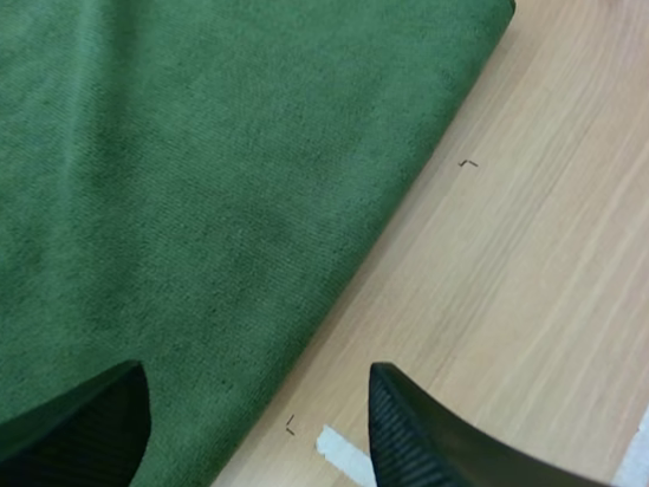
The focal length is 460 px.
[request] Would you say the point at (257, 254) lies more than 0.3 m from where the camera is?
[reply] no
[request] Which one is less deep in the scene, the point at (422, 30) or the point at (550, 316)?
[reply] the point at (550, 316)
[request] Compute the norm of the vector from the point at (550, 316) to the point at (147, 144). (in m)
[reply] 0.220 m
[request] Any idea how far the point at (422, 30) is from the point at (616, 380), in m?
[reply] 0.198 m
